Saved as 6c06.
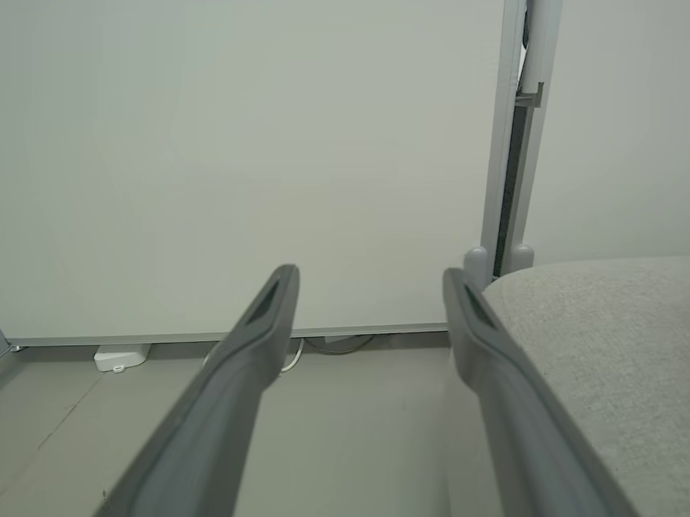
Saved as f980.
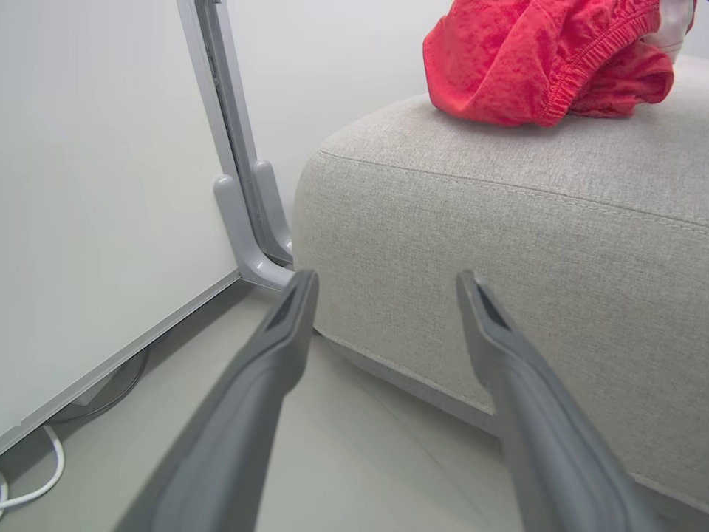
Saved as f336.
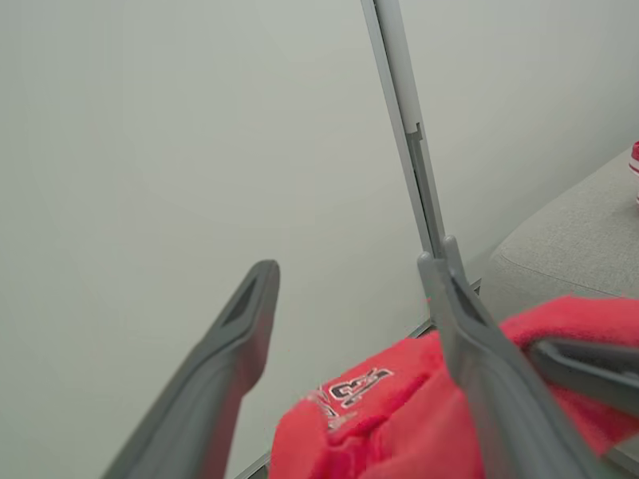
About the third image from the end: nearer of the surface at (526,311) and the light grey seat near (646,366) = light grey seat near (646,366)
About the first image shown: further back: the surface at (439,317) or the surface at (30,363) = surface at (30,363)
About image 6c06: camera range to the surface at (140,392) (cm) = 72.6
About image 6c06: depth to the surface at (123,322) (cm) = 74.0
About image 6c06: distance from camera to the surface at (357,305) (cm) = 70.0
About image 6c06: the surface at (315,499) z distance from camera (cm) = 51.5
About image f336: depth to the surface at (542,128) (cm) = 94.6
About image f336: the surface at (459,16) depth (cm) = 74.6
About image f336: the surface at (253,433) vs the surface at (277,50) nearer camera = surface at (277,50)
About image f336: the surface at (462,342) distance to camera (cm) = 7.8
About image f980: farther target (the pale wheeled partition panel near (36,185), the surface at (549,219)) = pale wheeled partition panel near (36,185)
